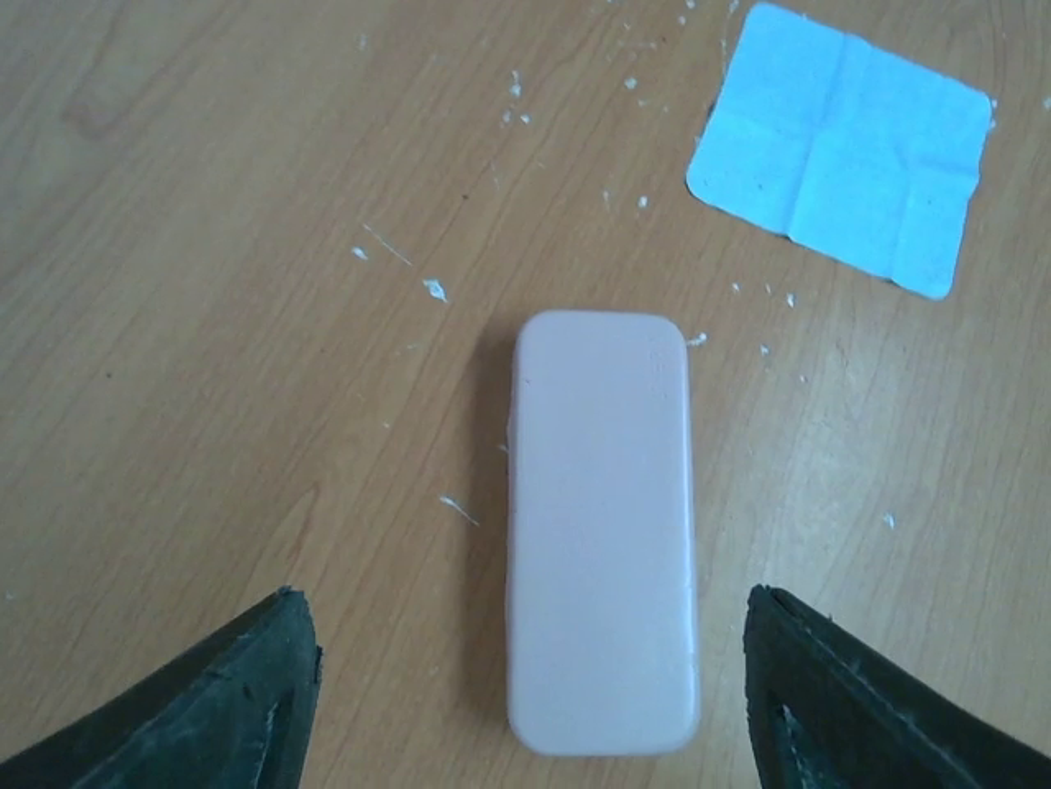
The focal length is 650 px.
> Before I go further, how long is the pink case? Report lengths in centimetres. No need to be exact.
The maximum extent of the pink case is roughly 16 centimetres.
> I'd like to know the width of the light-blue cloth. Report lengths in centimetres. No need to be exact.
The physical width of the light-blue cloth comes out to 14 centimetres.
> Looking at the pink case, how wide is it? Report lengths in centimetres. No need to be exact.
A gripper closing on the pink case needs an opening of about 7 centimetres.
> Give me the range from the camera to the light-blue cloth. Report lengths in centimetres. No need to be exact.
Along the camera's viewing axis, the light-blue cloth is 33 centimetres out.
